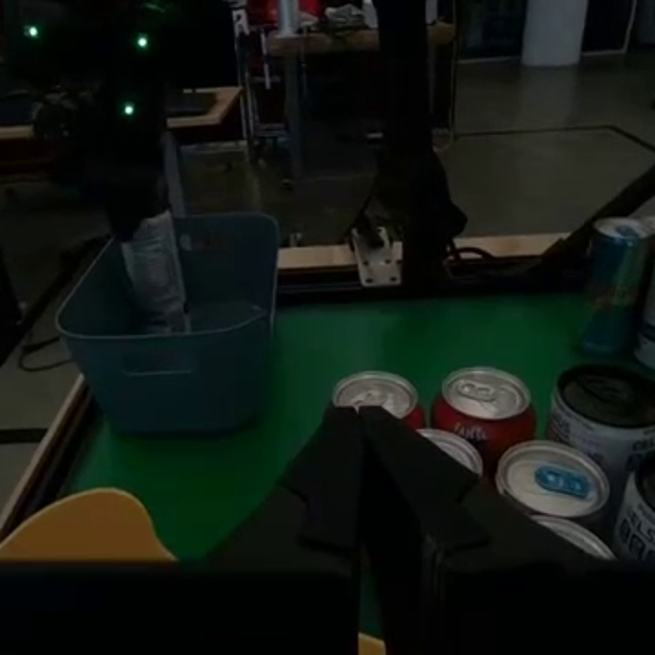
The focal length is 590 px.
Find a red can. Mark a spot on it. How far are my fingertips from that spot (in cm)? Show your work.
Where the fingertips would meet: pixel (351, 435), depth ~ 11.0 cm
Red can: pixel (368, 390), depth ~ 38.2 cm
Forward = object depth - fingertip depth = 38.2 - 11.0 = 27.2 cm
Right of the fingertips ~ 3.6 cm
Down from the fingertips ~ 1.8 cm
Total distance = sqrt(forward**2 + right**2 + down**2) = sqrt(27.2**2 + 3.6**2 + 1.8**2) = 27.5 cm
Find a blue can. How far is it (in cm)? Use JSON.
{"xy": [623, 239], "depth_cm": 54.0}
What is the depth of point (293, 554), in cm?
5.8
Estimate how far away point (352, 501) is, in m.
0.070
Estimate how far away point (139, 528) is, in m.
0.331
